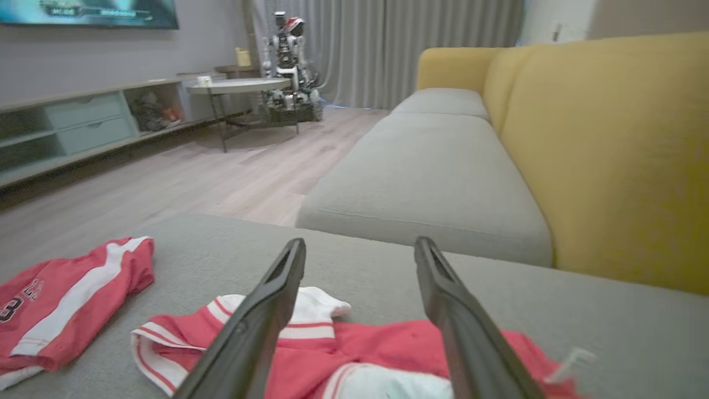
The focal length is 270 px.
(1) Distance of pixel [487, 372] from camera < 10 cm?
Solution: yes
